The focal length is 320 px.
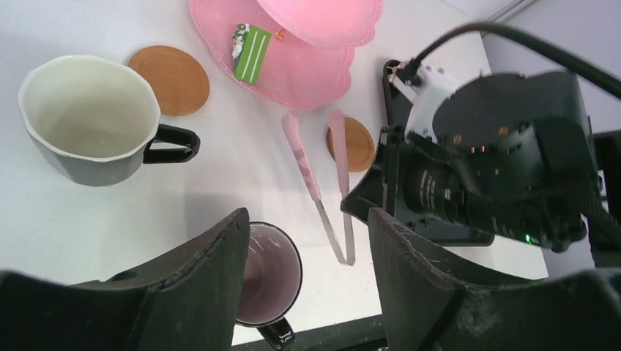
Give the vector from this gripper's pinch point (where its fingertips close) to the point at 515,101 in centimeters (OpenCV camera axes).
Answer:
(10.4, -5.6, 0.8)

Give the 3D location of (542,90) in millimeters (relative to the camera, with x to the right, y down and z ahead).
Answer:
(112, -42, 151)

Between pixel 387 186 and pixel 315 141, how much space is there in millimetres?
206

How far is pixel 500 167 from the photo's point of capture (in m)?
0.16

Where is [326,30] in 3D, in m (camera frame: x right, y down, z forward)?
(0.018, -0.176, 0.376)

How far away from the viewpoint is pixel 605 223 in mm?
166

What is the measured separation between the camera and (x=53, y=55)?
0.32 m

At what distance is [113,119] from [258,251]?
7.76 inches

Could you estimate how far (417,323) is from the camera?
8.1cm

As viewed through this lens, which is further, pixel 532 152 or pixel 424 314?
pixel 532 152

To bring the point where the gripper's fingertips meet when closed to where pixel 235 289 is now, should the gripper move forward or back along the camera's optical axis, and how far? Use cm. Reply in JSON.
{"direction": "back", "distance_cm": 3.1}

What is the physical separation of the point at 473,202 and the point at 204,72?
337 mm

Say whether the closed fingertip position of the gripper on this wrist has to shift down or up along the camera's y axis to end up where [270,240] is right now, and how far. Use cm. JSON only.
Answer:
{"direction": "down", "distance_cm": 4.7}

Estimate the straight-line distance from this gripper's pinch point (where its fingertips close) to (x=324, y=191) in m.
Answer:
0.29

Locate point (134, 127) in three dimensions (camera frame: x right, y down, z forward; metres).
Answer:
(-0.164, -0.046, 0.289)

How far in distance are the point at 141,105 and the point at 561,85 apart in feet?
0.93

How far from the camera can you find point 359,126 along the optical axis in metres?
0.51

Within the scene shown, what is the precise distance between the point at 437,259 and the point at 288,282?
246 mm

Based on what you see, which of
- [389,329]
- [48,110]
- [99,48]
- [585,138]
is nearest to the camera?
[389,329]

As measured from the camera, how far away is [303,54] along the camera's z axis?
19.21 inches

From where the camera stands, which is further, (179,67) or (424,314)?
(179,67)

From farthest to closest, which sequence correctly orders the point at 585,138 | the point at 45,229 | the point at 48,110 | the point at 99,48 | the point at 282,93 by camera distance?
the point at 282,93 > the point at 99,48 > the point at 45,229 > the point at 48,110 > the point at 585,138

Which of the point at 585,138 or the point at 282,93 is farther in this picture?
the point at 282,93

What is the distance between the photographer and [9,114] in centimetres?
28.6

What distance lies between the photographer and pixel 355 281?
429mm

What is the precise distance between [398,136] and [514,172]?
0.350 ft

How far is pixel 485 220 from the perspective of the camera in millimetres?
218
